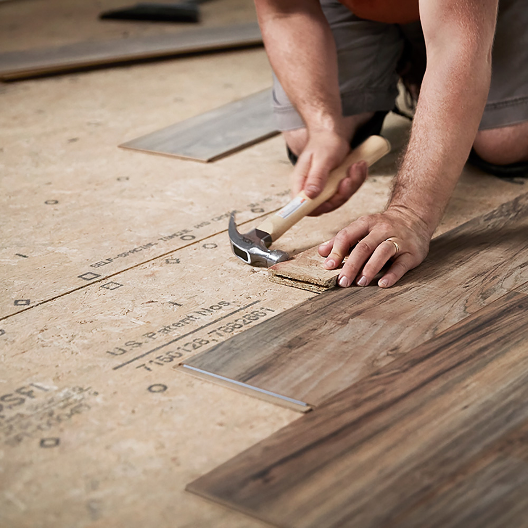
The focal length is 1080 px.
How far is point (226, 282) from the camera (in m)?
1.735
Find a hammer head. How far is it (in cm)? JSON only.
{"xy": [254, 246], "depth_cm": 176.9}
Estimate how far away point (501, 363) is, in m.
1.464
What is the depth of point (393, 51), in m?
2.286
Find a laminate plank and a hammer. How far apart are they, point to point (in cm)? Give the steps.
Laminate plank: pixel (214, 130), depth ~ 251.3 cm
Hammer: pixel (298, 210), depth ~ 181.0 cm
Difference across the image ~ 27.9 cm
Depth difference = 251.3 - 181.0 = 70.3 cm
Straight-line distance = sqrt(difference across the image**2 + depth difference**2) = sqrt(27.9**2 + 70.3**2) = 75.6 cm
